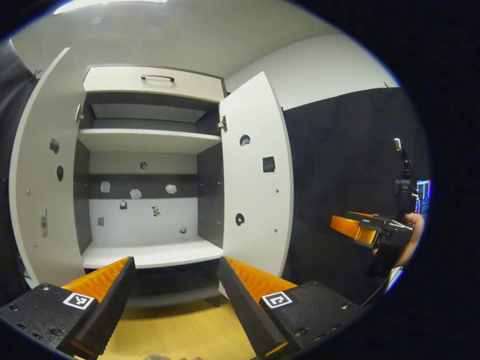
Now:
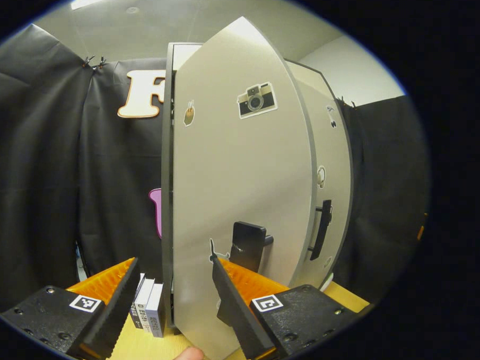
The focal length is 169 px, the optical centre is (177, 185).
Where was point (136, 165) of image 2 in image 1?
hidden
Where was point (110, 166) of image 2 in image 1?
hidden
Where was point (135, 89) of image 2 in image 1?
hidden
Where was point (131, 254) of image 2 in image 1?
hidden
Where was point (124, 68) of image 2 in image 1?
hidden
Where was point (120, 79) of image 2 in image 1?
hidden
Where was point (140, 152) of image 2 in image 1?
hidden
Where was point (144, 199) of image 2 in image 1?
hidden
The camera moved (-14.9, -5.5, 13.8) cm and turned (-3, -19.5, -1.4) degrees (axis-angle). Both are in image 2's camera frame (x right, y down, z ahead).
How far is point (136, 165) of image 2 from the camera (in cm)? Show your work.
In image 1: hidden, so can't triangulate
Depth: about 70.8 cm
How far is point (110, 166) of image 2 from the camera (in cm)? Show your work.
In image 1: hidden, so can't triangulate
Depth: about 70.8 cm
